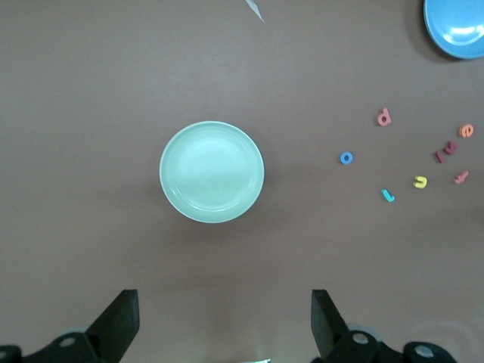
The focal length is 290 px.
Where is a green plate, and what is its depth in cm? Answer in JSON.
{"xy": [210, 164], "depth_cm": 57.3}
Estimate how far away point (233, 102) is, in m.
0.558
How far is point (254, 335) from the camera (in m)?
0.674
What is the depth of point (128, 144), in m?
0.557
